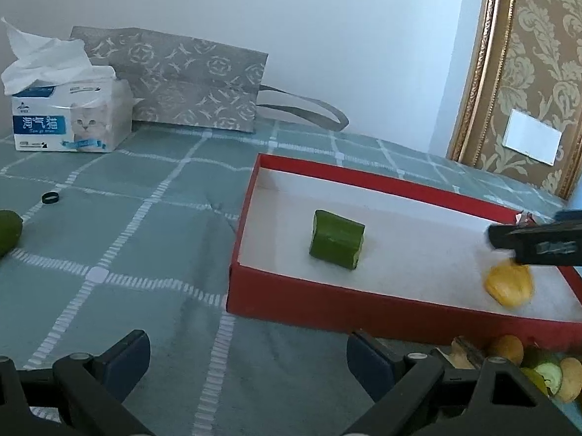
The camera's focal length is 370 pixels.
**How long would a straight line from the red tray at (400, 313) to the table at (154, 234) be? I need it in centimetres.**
Estimated: 17.9cm.

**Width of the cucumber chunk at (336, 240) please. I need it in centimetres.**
Just about 3.6cm.

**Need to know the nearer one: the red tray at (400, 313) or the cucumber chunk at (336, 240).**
The red tray is nearer.

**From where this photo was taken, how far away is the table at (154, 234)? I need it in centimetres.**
26.8cm.

